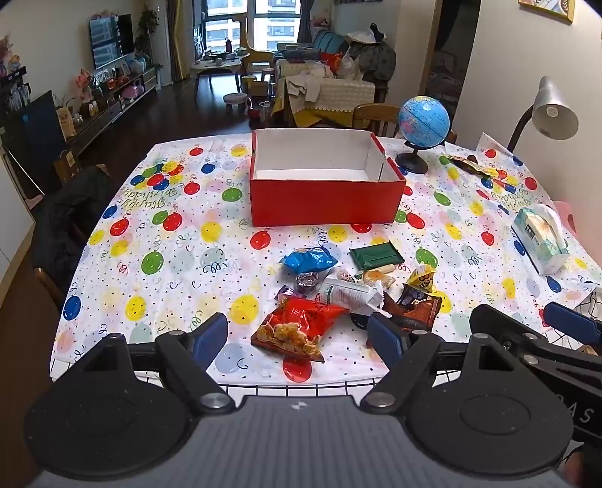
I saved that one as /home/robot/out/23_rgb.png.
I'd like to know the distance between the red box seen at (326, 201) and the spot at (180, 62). 487.8 centimeters
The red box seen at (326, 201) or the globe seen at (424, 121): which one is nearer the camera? The red box
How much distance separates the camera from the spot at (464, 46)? 317.0 centimeters
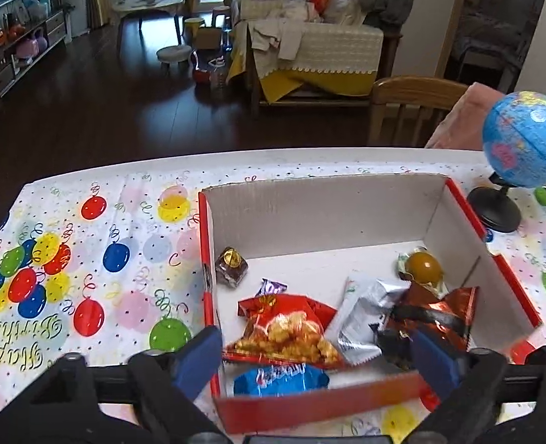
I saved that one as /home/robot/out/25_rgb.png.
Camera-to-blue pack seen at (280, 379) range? 27.5 centimeters
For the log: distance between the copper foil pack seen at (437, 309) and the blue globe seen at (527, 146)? 23.9 centimeters
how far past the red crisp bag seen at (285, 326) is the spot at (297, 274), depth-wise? 12.0 centimeters
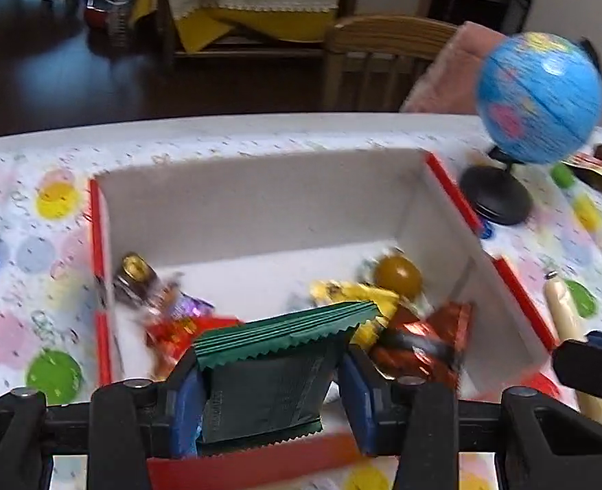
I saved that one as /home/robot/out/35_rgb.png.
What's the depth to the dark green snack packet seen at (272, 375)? 13.4 centimeters
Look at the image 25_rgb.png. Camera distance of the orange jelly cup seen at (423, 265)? 39.2 centimeters
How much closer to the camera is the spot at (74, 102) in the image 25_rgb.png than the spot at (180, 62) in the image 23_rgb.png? 133.1 centimeters
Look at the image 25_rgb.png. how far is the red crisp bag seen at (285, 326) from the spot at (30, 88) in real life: 335.5 centimeters
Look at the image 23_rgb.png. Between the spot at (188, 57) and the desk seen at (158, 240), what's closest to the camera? The desk seen at (158, 240)
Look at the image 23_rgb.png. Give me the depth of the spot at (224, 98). 269.1 centimeters
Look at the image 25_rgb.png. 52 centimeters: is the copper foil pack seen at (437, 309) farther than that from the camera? No
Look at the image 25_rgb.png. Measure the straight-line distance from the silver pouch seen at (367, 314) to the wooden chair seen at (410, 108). 71.2 centimeters
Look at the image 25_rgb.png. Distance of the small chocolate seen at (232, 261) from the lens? 39.0 centimeters
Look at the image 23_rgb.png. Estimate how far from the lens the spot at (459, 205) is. 60.0 centimeters
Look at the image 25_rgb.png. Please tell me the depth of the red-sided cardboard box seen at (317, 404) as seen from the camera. 24.0 centimeters
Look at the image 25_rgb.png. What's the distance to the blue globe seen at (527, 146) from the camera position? 37.3 centimeters
